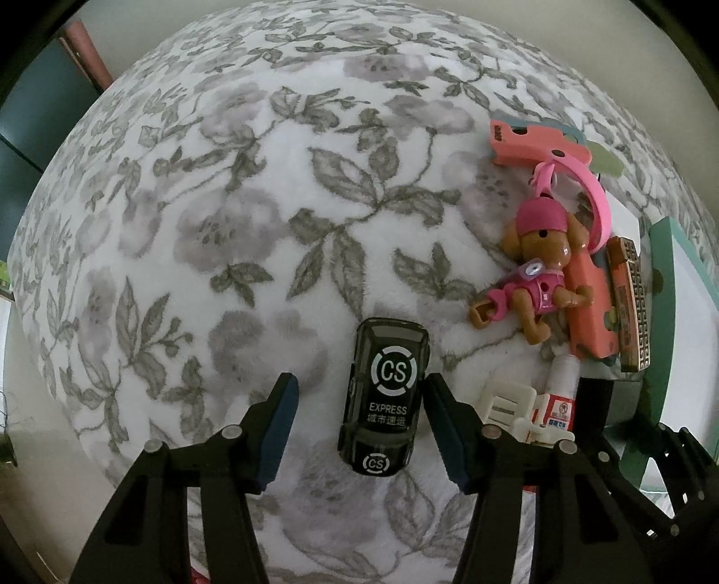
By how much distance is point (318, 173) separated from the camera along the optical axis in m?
0.148

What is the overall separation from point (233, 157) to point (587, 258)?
9.07 inches

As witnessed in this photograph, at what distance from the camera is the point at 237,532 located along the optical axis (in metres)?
0.040

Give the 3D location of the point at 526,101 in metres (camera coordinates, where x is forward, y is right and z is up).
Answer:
(0.165, 0.157, 0.194)

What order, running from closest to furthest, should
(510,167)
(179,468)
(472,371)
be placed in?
(179,468) < (472,371) < (510,167)

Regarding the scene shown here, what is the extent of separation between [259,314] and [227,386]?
0.042 metres

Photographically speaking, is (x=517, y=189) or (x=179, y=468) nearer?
(x=179, y=468)

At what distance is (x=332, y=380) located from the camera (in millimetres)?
127

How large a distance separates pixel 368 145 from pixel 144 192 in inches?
6.85

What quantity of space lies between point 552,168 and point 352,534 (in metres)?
0.231

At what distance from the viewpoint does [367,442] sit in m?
0.102

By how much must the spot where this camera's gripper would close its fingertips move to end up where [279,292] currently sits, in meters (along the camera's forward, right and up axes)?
(0.005, -0.039, 0.043)

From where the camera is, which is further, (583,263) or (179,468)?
(583,263)

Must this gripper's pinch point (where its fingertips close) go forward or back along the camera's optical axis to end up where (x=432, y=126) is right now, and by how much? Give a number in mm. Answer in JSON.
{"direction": "forward", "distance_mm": 26}

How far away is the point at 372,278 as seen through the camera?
5.35 inches

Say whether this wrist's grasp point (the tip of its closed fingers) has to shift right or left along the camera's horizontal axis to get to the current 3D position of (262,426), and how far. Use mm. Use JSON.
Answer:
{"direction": "left", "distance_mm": 30}

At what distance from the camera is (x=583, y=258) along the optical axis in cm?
11.5

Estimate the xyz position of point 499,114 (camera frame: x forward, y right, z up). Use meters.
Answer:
(0.160, 0.114, 0.157)

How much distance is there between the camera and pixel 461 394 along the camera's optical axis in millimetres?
125

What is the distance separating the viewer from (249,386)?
12.7 cm

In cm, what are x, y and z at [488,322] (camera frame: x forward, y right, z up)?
(12.3, 6.3, -0.6)

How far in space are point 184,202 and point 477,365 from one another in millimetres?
203

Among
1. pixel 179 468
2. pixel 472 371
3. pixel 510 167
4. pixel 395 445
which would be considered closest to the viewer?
pixel 179 468

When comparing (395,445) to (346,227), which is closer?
(395,445)

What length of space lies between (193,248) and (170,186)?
66 millimetres

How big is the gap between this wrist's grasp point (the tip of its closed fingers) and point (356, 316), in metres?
0.031

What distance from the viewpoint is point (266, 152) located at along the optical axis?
0.503 feet
